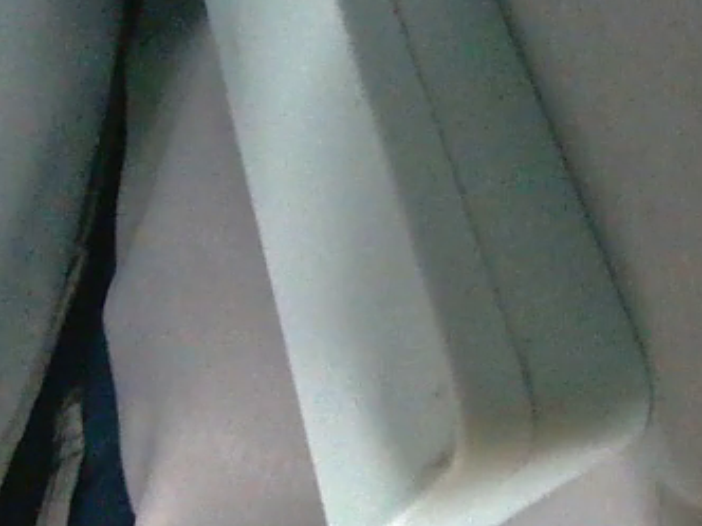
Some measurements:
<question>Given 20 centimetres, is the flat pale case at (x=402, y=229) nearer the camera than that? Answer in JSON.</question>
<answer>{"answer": true}</answer>
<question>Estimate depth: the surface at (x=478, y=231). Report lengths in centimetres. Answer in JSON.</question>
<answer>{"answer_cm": 9.3}</answer>
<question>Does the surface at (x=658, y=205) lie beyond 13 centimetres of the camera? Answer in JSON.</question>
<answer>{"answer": false}</answer>
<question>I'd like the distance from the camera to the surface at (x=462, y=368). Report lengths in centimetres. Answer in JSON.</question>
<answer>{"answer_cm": 8.3}</answer>
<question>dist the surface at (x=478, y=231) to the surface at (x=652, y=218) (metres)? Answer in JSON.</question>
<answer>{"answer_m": 0.021}</answer>
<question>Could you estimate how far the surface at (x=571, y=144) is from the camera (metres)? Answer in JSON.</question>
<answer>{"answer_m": 0.106}</answer>
